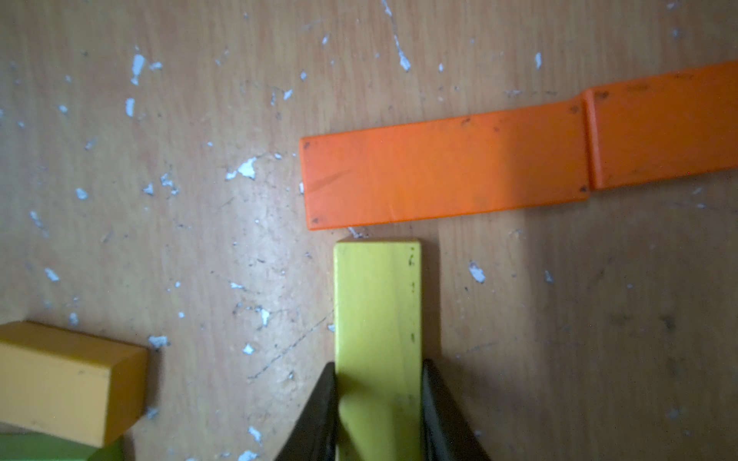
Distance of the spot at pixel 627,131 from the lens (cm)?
about 7.7 centimeters
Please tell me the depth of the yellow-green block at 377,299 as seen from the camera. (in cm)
about 8.5 centimeters
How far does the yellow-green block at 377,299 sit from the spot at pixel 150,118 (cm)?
about 11.1 centimeters
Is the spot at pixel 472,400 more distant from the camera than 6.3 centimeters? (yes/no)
yes
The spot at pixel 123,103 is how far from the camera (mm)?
about 103 millimeters
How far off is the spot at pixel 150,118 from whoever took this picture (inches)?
about 4.0 inches
